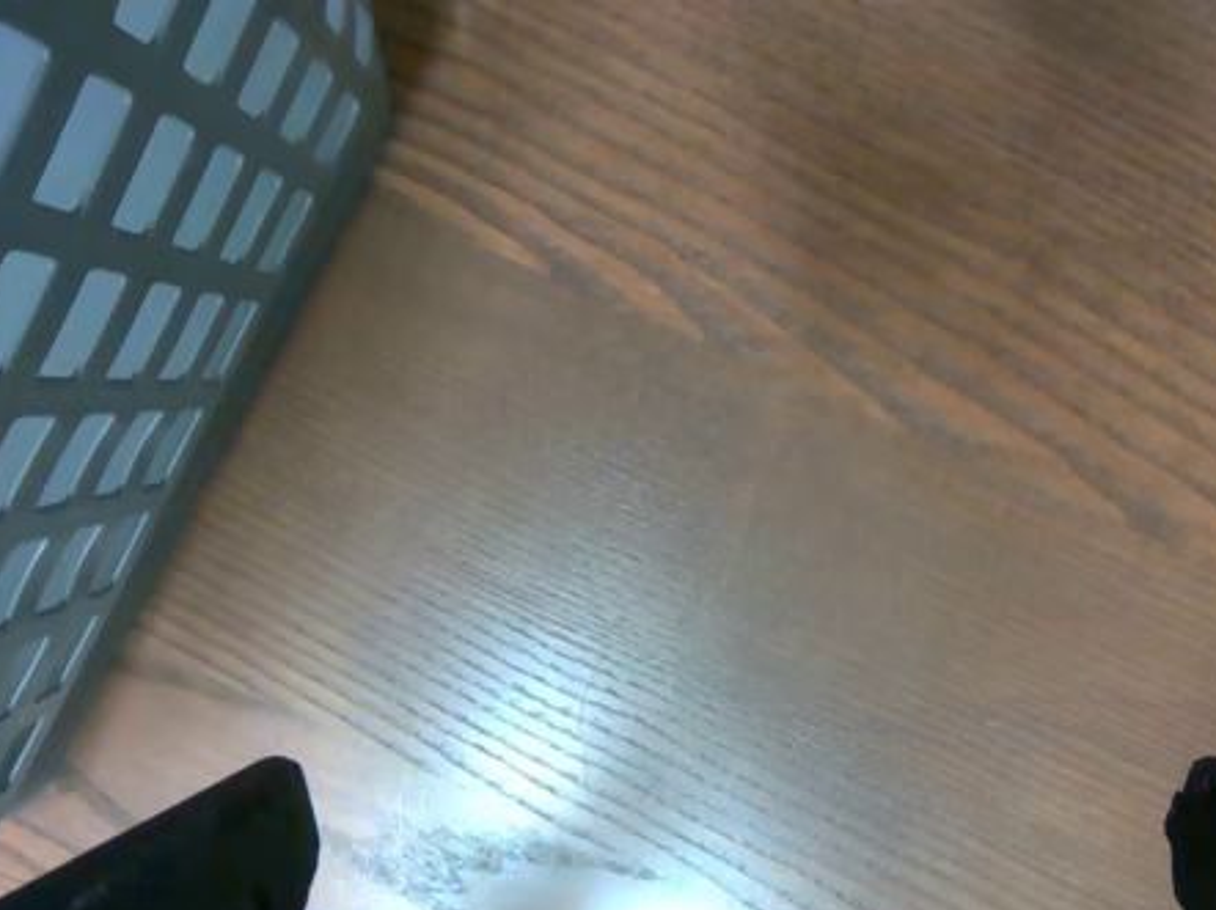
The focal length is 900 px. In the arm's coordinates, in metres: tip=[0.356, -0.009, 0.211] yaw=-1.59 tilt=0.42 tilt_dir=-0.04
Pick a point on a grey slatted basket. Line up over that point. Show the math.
Grey slatted basket: pixel (111, 149)
Where the gripper would land: (723, 572)
Gap right in the image: about -0.124 m
Gap up in the image: about 0.100 m
Image right, in the arm's axes = (cos(yaw), sin(yaw)) = (cos(-1.59), sin(-1.59)) = (-0.019, -1.000)
Image up, in the arm's axes = (-sin(yaw), cos(yaw)) = (1.000, -0.019)
Move = gap right * image right + gap up * image up = -0.124 * (-0.019, -1.000) + 0.100 * (1.000, -0.019) = (0.102, 0.122) m
Goal = tip + move = (0.356, -0.009) + (0.102, 0.122) = (0.458, 0.113) m
Distance to move = sqrt(0.102^2 + 0.122^2) = 0.159 m
Lined up before moving (within 0.02 m)? 0.159 >= 0.02, so no
